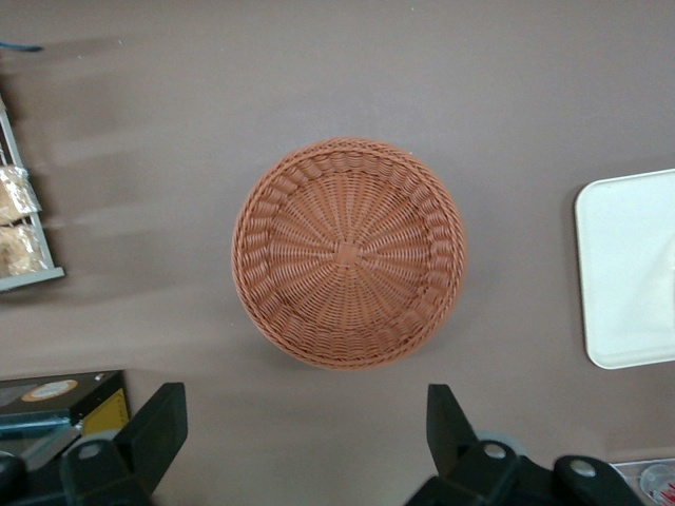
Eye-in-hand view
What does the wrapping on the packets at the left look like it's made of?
It looks like clear, shiny plastic.
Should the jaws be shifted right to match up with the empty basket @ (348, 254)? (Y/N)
Y
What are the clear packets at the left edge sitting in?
They are in a grey container with slatted sides.
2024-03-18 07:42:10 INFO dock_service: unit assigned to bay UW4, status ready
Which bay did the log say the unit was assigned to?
The unit was assigned to bay UW4.
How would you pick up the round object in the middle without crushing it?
Grip its rim gently
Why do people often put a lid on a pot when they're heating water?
A lid keeps the heat in, so the water boils sooner.
